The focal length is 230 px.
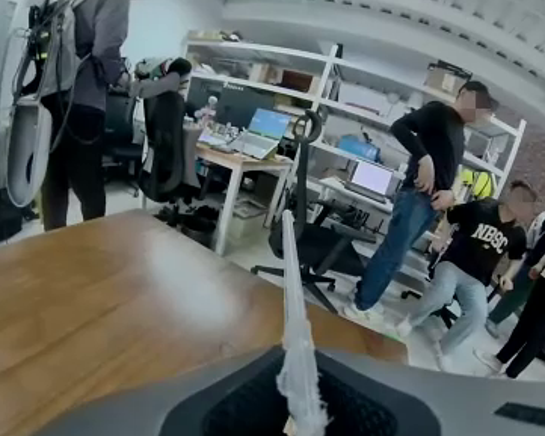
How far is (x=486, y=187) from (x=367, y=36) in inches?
87.44

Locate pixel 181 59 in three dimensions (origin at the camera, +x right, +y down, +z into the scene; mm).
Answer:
(-521, -889, 1120)

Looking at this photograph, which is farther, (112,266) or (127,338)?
(112,266)

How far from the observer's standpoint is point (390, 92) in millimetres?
2096

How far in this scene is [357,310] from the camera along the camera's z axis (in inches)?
56.53

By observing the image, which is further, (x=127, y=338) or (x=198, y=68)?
(x=198, y=68)

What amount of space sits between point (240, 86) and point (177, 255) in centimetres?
240.6

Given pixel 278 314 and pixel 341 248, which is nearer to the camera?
pixel 278 314

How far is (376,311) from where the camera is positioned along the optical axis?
1.575 meters

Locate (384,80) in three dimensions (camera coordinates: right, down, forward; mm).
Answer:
(1044, -1341, 1870)

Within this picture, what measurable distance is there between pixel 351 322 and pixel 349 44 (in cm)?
346.6

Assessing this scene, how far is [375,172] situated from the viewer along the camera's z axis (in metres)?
1.857

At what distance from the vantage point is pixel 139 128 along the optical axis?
2.419 metres

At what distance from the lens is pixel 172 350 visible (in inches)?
8.50

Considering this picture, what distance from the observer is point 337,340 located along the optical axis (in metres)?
0.291

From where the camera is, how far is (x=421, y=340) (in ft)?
4.518

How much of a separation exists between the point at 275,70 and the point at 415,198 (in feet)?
7.995

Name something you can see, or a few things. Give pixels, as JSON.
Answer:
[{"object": "holder", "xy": [295, 331]}, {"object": "table", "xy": [12, 331]}]
